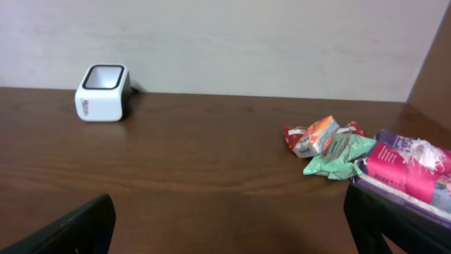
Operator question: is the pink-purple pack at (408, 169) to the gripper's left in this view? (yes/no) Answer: No.
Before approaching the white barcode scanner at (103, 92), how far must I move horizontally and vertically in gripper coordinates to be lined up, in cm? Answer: Left 23.5 centimetres and down 5.2 centimetres.
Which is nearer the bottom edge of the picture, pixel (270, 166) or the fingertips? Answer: The fingertips.
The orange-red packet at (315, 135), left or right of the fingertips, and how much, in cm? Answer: Right 14.3 centimetres.
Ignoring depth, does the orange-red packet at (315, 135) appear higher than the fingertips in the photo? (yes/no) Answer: Yes.
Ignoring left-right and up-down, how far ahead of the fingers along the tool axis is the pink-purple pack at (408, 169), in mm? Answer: Approximately 177 millimetres.
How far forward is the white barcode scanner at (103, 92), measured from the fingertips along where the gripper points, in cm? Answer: Approximately 35.7 centimetres.
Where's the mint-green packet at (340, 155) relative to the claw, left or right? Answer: Right.
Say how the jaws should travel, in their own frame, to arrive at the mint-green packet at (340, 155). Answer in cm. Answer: Right 17.2 centimetres, down 10.9 centimetres and forward 21.8 centimetres.
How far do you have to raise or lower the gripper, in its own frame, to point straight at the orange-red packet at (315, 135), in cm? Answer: Down 9.2 centimetres.
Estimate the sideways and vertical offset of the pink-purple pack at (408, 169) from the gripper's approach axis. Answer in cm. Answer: Right 24.2 centimetres and down 10.4 centimetres.
